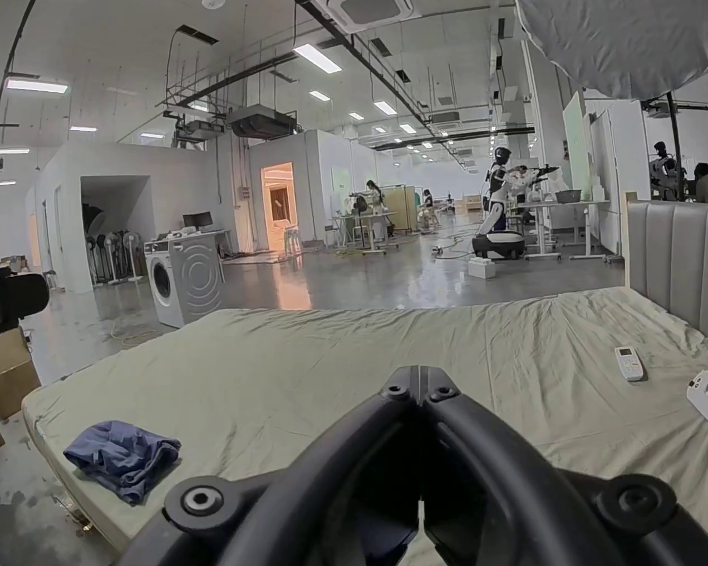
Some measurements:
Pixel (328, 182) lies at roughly 762 cm from the camera.
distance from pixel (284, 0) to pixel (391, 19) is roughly 315 cm
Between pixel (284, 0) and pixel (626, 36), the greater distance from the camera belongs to pixel (284, 0).
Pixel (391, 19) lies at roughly 292 cm from the camera.
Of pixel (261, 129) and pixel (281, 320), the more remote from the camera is pixel (261, 129).
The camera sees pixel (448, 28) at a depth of 541 cm.
